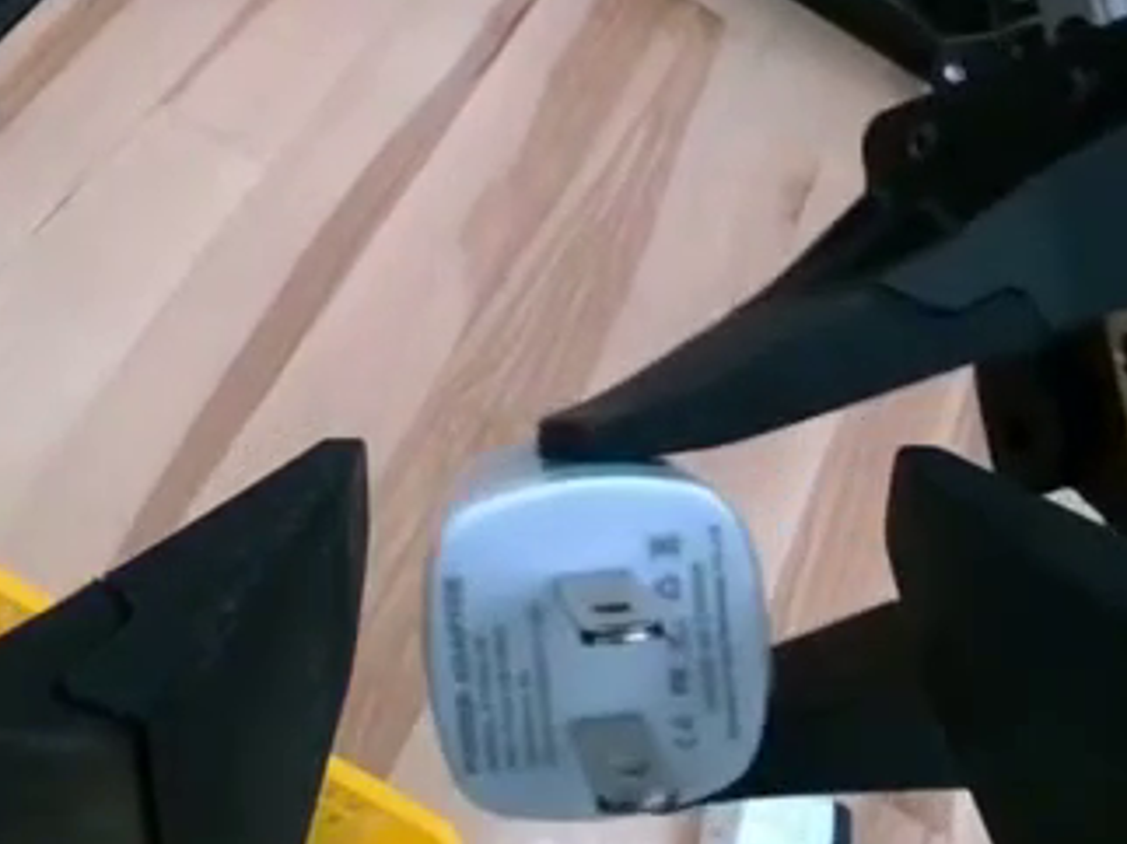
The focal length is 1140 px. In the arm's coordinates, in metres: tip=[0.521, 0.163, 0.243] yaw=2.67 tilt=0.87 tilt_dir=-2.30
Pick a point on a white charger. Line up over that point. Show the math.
White charger: pixel (600, 635)
Going straight down, the gripper lands at: (639, 492)
Offset right in the picture ≈ -0.008 m
Offset up in the picture ≈ -0.015 m
Picture right, in the arm's axes = (cos(yaw), sin(yaw)) = (cos(2.67), sin(2.67)) = (-0.891, 0.454)
Picture up, in the arm's axes = (-sin(yaw), cos(yaw)) = (-0.454, -0.891)
Move = offset right · picture right + offset up · picture up = -0.008 · (-0.891, 0.454) + (-0.015) · (-0.454, -0.891) = (0.014, 0.010) m
Goal = tip + move = (0.521, 0.163) + (0.014, 0.010) = (0.535, 0.173) m
Length of the move = √(0.014² + 0.010²) = 0.017 m
Lined up to begin with (within 0.02 m)? 0.017 < 0.02, so yes
